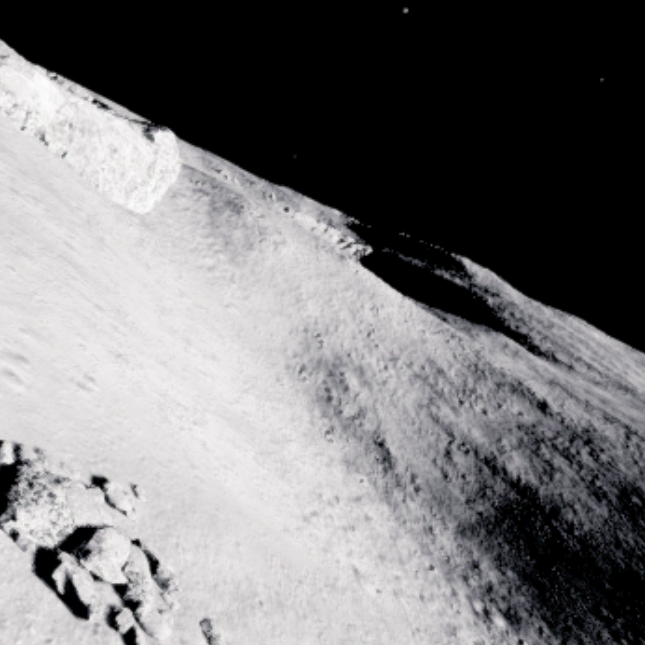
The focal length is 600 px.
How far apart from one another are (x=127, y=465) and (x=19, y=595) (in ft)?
23.1

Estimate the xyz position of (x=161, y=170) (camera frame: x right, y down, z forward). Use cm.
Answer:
(-1459, -1392, 5276)

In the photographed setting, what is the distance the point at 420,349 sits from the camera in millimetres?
79175

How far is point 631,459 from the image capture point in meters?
75.9

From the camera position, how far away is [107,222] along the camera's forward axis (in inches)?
1620

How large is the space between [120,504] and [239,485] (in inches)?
388

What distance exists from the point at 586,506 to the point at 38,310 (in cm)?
5378

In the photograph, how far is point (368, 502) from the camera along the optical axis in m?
40.8

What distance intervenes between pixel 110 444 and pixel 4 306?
5.03 meters

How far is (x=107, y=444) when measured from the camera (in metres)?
16.2

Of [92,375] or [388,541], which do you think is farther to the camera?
[388,541]

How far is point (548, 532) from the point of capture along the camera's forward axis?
50443 millimetres

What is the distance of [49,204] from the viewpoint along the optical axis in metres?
30.2

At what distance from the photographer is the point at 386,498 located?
44.7 metres

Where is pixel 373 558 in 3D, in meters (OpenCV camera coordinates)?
(2.62, 11.87, 31.98)

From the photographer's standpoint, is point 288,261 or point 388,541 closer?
point 388,541

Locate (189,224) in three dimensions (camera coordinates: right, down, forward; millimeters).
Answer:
(-13844, -10397, 61176)

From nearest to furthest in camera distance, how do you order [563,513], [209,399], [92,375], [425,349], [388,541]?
[92,375]
[209,399]
[388,541]
[563,513]
[425,349]

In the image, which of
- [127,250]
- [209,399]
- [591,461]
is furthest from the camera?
[591,461]

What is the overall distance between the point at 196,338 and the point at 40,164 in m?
14.6

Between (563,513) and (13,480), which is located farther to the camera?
(563,513)

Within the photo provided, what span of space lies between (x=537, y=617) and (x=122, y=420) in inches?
1225

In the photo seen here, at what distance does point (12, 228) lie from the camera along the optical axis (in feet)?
72.2
